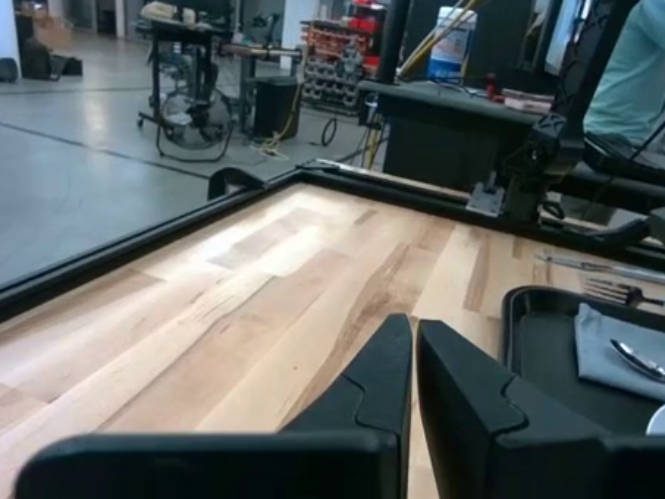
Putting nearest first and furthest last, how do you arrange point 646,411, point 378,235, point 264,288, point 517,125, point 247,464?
point 247,464 < point 646,411 < point 264,288 < point 378,235 < point 517,125

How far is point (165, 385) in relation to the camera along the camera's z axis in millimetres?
328

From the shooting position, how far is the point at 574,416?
0.193ft

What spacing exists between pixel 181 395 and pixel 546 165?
0.565 metres

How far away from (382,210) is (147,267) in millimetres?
353

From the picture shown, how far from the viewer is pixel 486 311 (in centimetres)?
47.9

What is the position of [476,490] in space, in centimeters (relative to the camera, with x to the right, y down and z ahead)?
(2.0, 3.3, 6.3)

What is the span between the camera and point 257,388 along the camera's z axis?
33.6cm

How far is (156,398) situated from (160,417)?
1.7 cm

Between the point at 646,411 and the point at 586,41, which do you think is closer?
the point at 646,411

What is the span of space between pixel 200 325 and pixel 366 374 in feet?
1.139

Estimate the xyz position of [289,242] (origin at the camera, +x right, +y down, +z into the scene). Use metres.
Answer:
(-0.049, -0.008, 0.572)

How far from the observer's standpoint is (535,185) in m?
0.707

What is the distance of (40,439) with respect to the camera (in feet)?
0.915

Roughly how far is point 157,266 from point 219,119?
3787 mm

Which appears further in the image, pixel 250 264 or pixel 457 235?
pixel 457 235

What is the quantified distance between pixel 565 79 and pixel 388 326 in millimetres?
642

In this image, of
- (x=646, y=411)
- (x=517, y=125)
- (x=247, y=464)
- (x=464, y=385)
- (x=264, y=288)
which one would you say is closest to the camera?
(x=247, y=464)

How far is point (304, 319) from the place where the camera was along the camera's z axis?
429mm

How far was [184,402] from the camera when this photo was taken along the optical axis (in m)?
0.315

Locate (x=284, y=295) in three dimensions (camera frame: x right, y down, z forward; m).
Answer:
(-0.045, 0.044, 0.460)

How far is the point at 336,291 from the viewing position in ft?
1.577

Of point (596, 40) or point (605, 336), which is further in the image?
point (596, 40)
